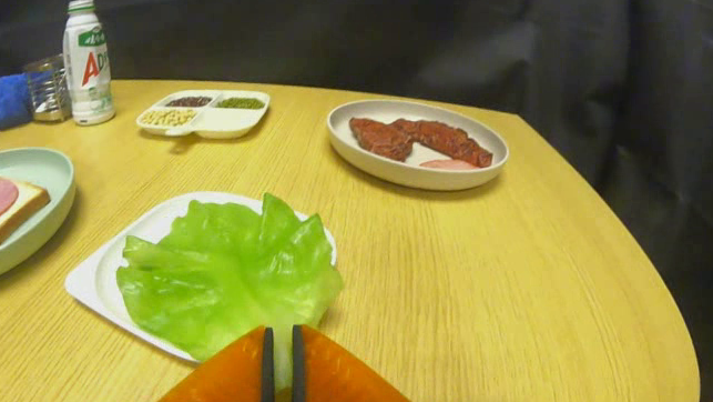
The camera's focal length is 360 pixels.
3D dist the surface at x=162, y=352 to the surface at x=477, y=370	0.169 m.
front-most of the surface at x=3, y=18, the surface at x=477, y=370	The surface at x=477, y=370.
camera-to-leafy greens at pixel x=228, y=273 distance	0.165 m.
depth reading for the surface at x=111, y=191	0.271 m.
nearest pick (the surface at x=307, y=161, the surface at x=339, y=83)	The surface at x=307, y=161.
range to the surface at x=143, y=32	0.553 m.
